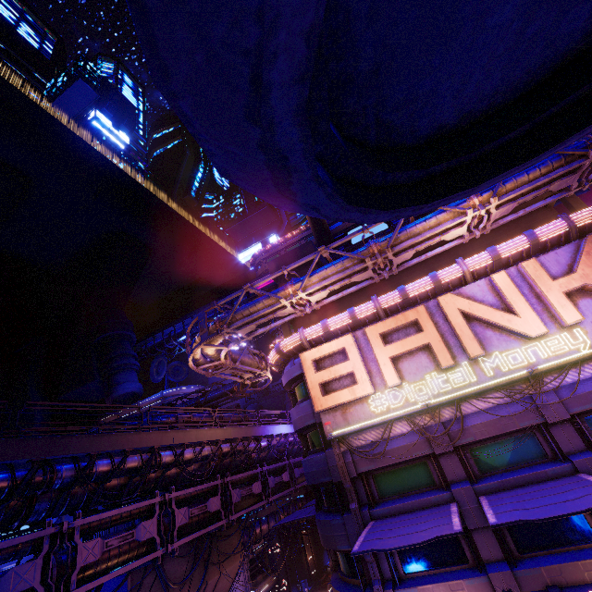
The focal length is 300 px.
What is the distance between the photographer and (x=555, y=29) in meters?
1.28

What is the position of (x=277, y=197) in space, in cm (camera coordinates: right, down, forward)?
(-8, -43, 130)

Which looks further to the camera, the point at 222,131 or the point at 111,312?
the point at 111,312

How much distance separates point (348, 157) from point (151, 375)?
58485mm

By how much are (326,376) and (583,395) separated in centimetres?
1143

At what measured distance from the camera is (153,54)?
28.9 inches

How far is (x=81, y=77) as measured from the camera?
71.3 metres

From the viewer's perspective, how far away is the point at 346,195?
1431 mm

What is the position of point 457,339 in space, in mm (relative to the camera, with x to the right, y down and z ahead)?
(8001, 2132, 14672)

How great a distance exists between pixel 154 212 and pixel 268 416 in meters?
53.3

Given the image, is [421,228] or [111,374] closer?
[421,228]

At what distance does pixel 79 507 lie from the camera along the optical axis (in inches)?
497

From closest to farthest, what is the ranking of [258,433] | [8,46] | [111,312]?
[258,433] → [111,312] → [8,46]

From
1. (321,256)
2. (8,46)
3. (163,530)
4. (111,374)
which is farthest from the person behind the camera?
(8,46)

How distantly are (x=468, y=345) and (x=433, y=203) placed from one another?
1448 cm

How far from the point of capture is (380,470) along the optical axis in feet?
51.3

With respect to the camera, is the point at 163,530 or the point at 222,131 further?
the point at 163,530

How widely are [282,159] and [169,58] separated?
1.23 ft

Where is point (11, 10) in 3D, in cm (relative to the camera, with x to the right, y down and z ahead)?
(-7555, -7580, 7862)

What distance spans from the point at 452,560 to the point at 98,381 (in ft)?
185

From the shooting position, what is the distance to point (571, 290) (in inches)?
516

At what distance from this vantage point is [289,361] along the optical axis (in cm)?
2025

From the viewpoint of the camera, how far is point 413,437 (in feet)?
49.5
